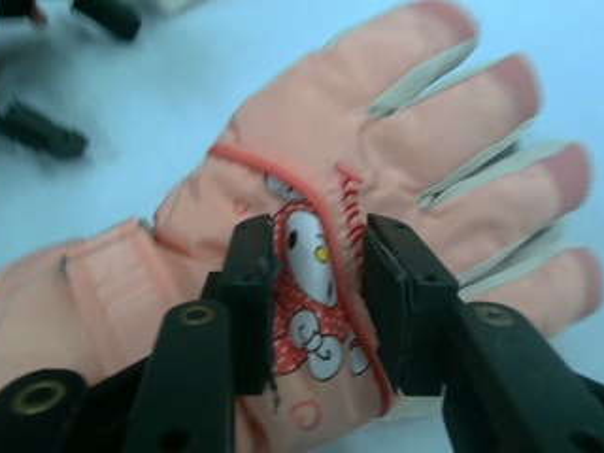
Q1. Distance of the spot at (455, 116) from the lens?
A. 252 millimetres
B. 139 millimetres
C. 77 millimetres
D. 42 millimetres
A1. B. 139 millimetres

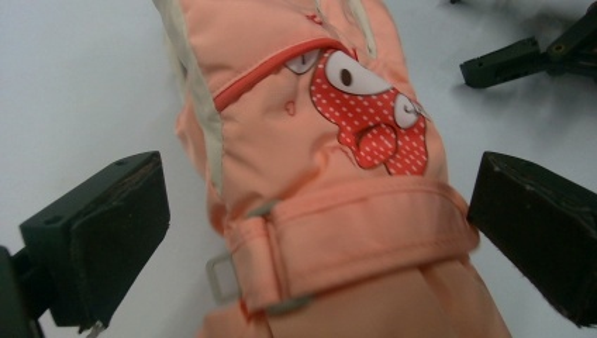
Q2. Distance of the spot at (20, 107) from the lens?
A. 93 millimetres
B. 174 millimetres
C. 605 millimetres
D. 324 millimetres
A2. B. 174 millimetres

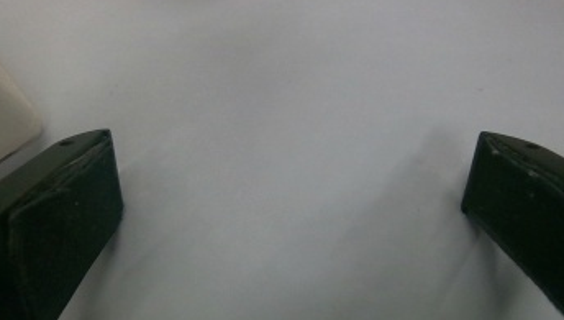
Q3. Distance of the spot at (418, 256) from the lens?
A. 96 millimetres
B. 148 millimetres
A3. A. 96 millimetres

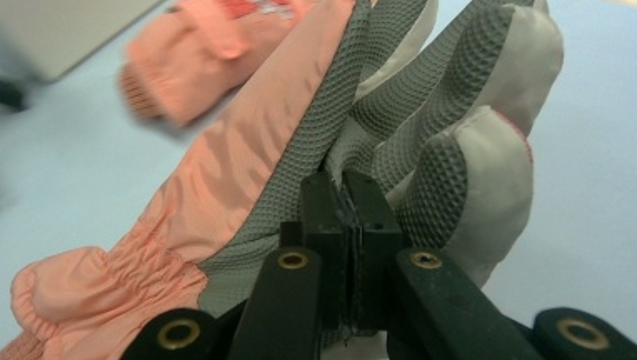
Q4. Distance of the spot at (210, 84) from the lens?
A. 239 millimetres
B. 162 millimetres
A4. A. 239 millimetres

